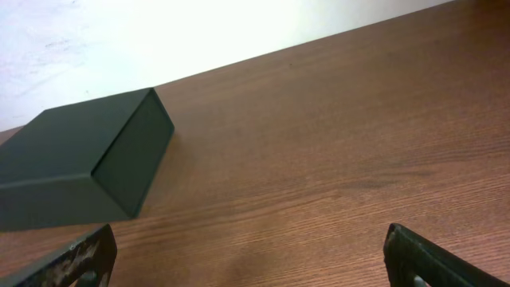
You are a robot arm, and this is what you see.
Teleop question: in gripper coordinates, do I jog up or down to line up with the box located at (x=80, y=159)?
Down
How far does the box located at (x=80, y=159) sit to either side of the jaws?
Left 19.1 cm
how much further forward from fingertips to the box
17.6 cm
